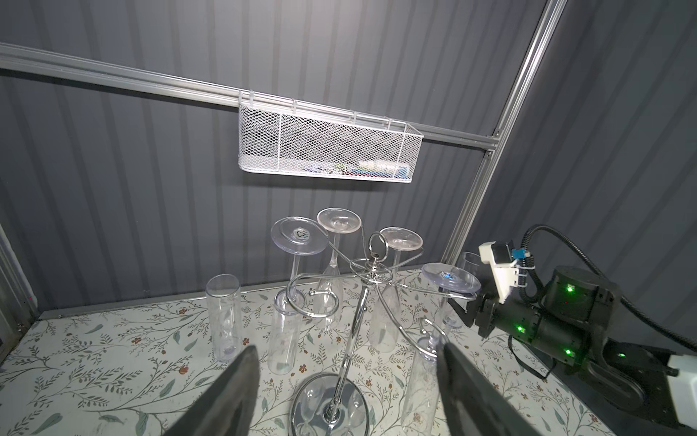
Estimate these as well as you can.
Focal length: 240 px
Query: For this image, determine the depth of the surface at (x=241, y=225). I need it in m. Leave out the unit.
Result: 0.627
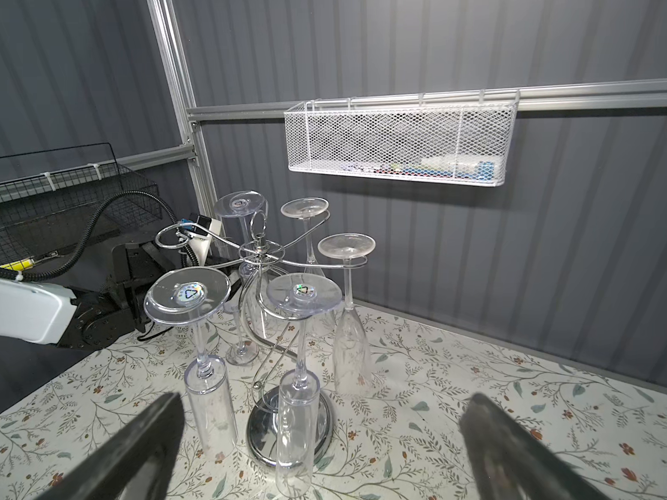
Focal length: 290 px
Query: For this image, determine the depth of the surface at (x=260, y=396). I need it in m. Leave out the unit.
Result: 0.551
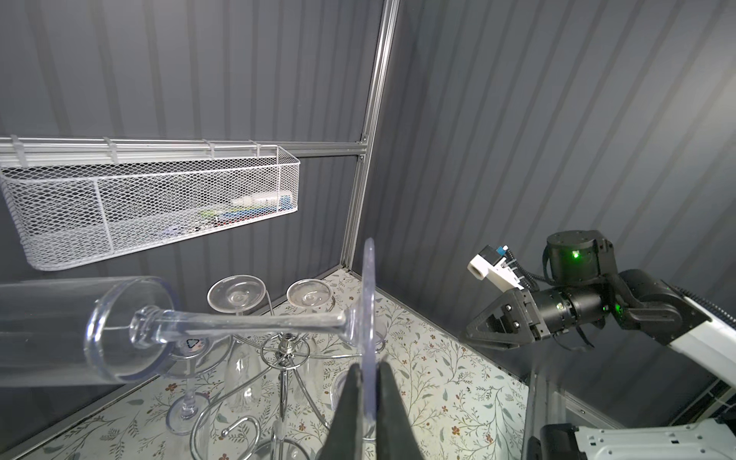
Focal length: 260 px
Query: For this image, determine the depth of the surface at (x=503, y=143). I need it in m. Leave out the unit.
Result: 0.683
